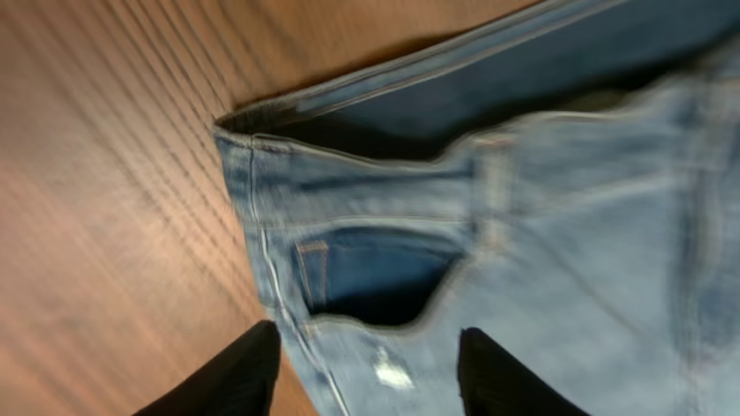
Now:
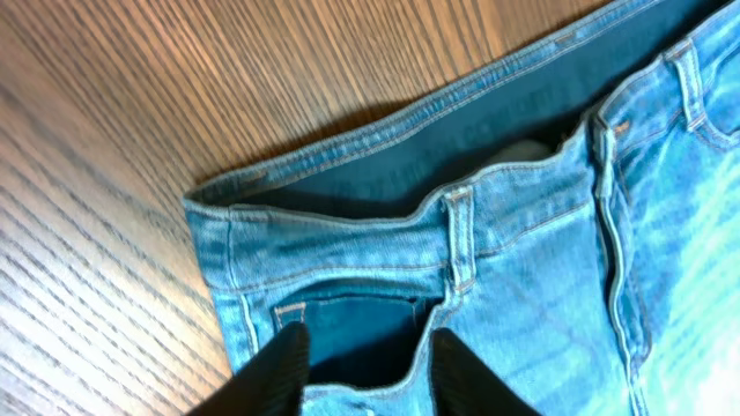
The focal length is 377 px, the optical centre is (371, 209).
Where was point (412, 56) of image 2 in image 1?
out of view
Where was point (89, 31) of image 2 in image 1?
out of view
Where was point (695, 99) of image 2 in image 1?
out of view
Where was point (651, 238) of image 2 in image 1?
out of view
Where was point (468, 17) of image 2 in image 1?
out of view
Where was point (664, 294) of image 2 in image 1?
out of view
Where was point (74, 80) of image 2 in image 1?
out of view
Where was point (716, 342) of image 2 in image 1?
out of view
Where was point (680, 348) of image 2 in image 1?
out of view
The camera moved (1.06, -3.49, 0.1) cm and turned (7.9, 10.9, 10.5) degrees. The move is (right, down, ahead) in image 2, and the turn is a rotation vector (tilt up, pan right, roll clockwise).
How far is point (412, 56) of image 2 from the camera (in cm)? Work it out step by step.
In image 1: out of view, so can't triangulate
Depth by eye ≈ 15.8 cm
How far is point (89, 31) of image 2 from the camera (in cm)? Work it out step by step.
In image 1: out of view, so can't triangulate
Depth by eye ≈ 11.9 cm
